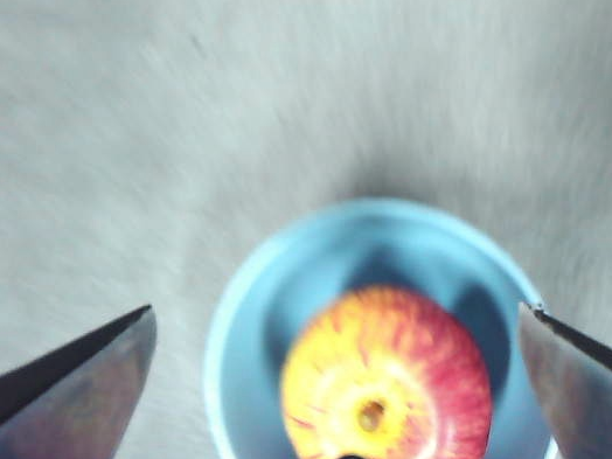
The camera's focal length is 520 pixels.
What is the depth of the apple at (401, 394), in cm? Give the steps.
Physical span: about 7.0 cm
Edges: (286, 363), (491, 418)
Apparent span = sqrt((491 - 286)^2 + (418 - 363)^2) = 212 px
Depth = focal length * physical span / apparent span = 520 * 7.0 / 212 = 17.2 cm
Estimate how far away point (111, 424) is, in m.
0.105
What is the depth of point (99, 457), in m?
0.103
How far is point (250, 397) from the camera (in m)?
0.202
